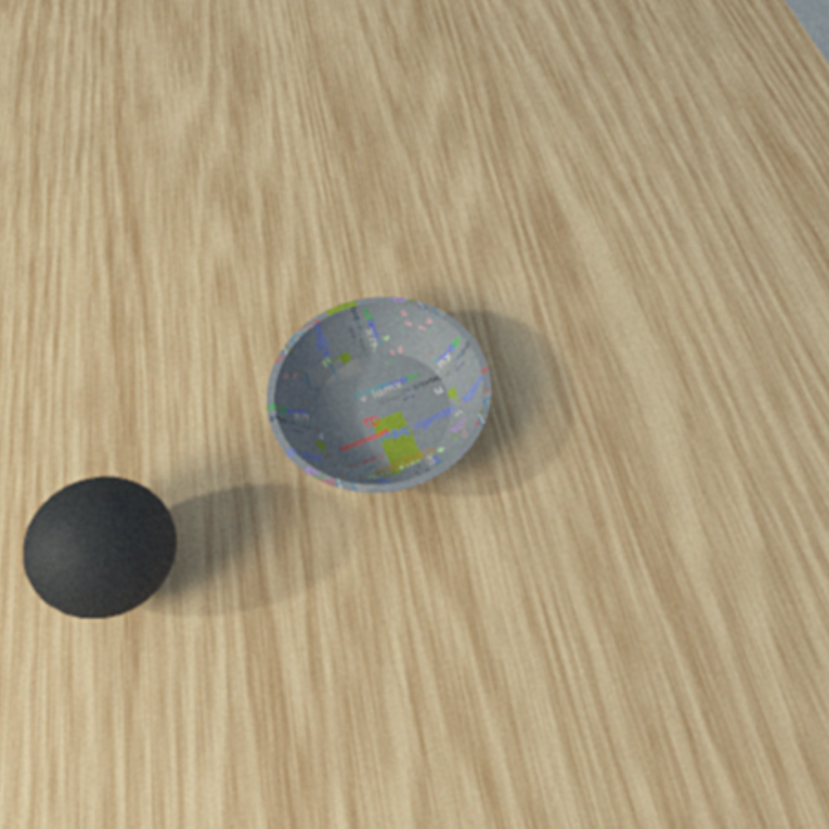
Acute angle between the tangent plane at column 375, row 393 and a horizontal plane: 0 deg
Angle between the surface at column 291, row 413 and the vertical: 35 deg
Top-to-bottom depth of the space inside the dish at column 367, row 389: 2.1 cm
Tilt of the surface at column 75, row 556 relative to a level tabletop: 25 deg
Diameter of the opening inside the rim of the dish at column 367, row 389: 9.5 cm
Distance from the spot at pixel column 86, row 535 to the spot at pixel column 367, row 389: 14.1 cm
